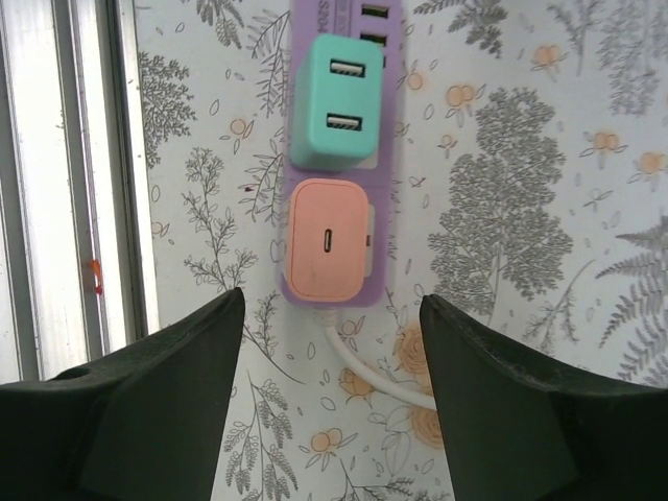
Camera distance of the two-port plug at column 334, row 99? Tell me briefly.

The depth is 135 mm.

Camera distance of the spot at pixel column 588, row 257? Tell me briefly.

The depth is 246 mm.

Camera distance of the single-port plug at column 326, row 238? Tell me briefly.

The depth is 142 mm.

Camera distance of the spot at pixel column 534, row 163? Tell me briefly.

The depth is 236 mm.

Camera distance of the spot at pixel column 374, row 290? Tell me briefly.

The depth is 191 mm.

Camera distance of the spot at pixel column 125, row 139? Tell me briefly.

The depth is 196 mm.

What's the 3D distance the two-port plug at column 334, row 99 to the single-port plug at column 326, row 238? Tell me briefly.

Just about 46 mm.

